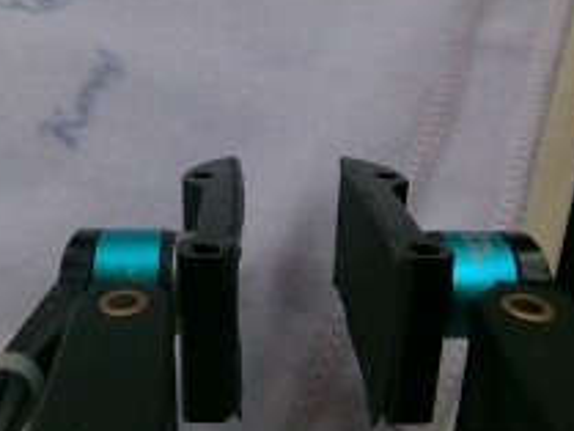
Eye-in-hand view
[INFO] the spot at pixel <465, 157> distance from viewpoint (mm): 140
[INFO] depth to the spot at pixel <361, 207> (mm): 91
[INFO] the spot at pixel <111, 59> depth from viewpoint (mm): 150
